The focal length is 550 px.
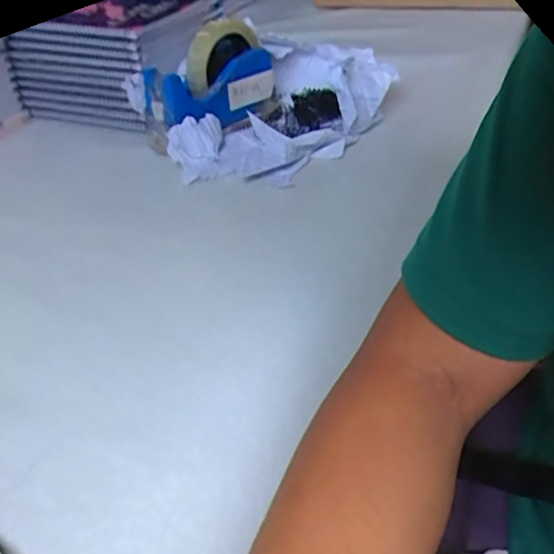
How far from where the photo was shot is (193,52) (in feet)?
1.955

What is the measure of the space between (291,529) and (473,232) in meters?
0.154

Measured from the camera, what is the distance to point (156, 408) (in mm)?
350

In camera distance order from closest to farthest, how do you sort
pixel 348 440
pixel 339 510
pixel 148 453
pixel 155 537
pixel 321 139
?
pixel 339 510
pixel 348 440
pixel 155 537
pixel 148 453
pixel 321 139

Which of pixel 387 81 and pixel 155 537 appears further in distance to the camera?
pixel 387 81

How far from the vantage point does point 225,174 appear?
0.566 metres

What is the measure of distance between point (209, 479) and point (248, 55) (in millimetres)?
491

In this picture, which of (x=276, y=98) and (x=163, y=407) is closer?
(x=163, y=407)

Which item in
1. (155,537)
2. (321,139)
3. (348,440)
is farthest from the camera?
(321,139)

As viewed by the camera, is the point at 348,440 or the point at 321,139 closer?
the point at 348,440

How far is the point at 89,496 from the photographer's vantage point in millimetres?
303

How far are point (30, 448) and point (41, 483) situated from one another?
28 mm

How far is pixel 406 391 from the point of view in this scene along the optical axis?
263 millimetres

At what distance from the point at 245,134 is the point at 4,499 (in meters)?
0.434

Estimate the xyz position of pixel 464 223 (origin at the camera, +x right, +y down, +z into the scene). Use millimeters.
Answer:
(88, -25, 259)

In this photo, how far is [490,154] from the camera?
0.251m

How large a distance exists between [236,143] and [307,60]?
0.186 metres

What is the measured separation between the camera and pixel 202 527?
28.2 centimetres

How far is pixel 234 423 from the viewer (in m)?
0.333

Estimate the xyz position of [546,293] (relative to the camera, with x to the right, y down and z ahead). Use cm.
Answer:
(11.9, 0.7, 24.5)

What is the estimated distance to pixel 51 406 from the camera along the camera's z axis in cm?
35.5

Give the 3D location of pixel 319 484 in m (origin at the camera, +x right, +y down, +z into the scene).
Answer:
(0.018, 0.091, 0.243)

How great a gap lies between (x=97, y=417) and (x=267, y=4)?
107.0 centimetres
